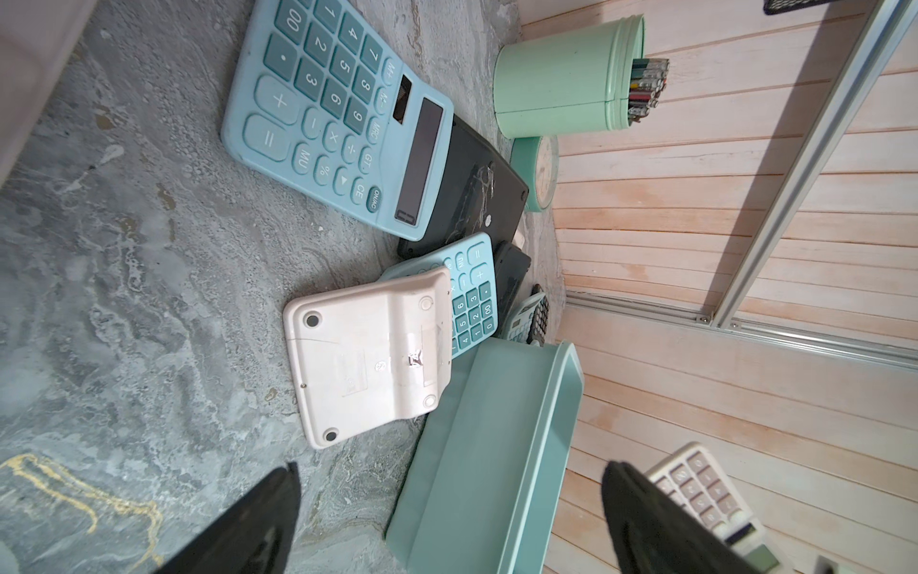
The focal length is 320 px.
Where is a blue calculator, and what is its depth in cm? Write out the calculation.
Position in the image: (336, 120)
Edges: (240, 57), (446, 155)
Size in pixels = sqrt((446 - 240)^2 + (155 - 57)^2) = 228 px
True size ≈ 14.4 cm
Depth = focal length * true size / size in pixels = 320 * 14.4 / 228 = 20.2 cm
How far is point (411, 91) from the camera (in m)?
0.250
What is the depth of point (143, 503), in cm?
16.9
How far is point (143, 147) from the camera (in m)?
0.148
